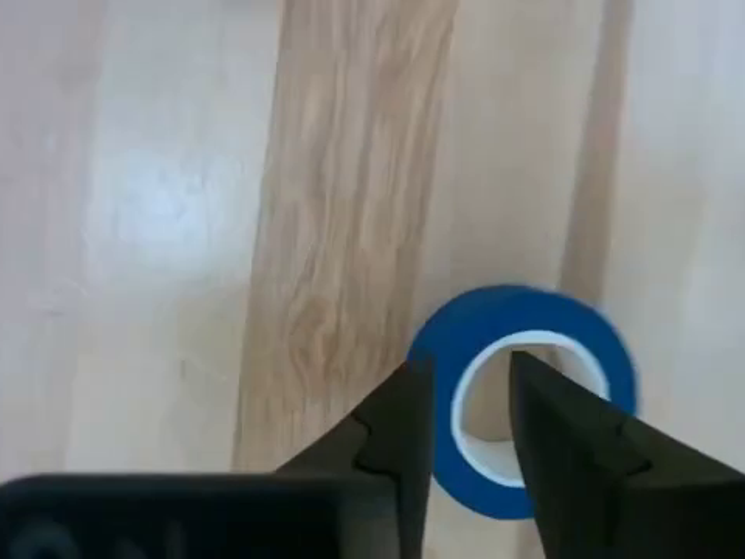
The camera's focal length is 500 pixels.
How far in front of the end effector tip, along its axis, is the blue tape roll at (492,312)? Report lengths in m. 0.022
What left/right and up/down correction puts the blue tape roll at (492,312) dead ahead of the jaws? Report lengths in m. right 0.006; up 0.004
